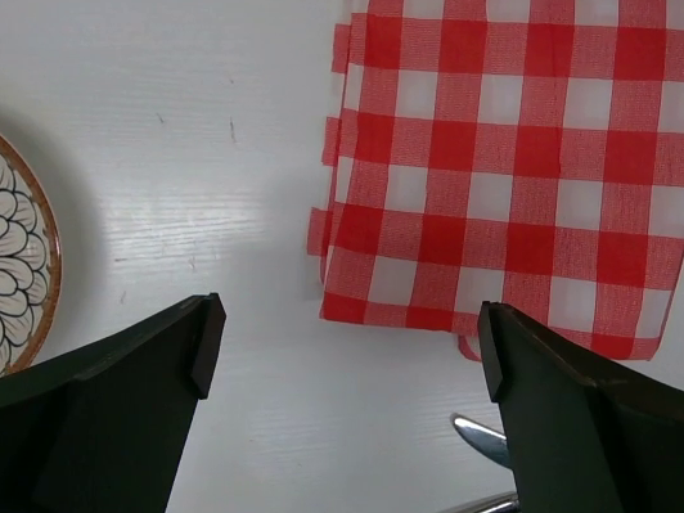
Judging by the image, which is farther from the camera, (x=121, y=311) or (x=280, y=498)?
(x=280, y=498)

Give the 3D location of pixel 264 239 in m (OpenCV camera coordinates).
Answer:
(-0.052, -0.011, 0.344)

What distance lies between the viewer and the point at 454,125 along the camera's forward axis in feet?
1.109

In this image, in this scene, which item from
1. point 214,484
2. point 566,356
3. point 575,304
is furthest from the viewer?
point 214,484

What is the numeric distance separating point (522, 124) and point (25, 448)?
1.055ft

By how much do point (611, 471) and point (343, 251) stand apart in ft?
0.879

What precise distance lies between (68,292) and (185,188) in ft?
0.330

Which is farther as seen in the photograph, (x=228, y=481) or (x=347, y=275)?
(x=228, y=481)

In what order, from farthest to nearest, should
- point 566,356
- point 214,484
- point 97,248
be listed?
point 214,484
point 97,248
point 566,356

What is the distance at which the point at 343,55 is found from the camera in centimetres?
34.3

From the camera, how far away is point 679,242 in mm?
299

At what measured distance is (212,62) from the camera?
1.092ft

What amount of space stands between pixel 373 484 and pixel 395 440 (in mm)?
36

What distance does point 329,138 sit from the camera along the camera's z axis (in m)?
0.345

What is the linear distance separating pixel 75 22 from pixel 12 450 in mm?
330

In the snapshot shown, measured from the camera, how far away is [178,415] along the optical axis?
12.8cm

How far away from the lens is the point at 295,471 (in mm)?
362

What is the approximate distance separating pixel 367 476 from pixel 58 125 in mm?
317

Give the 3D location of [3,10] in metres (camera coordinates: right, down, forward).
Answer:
(-0.208, -0.151, 0.318)

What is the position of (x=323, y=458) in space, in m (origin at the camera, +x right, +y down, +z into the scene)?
(-0.013, 0.145, 0.364)

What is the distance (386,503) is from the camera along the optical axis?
372 millimetres

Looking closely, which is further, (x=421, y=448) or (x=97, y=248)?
(x=421, y=448)

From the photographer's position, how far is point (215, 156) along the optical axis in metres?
0.335
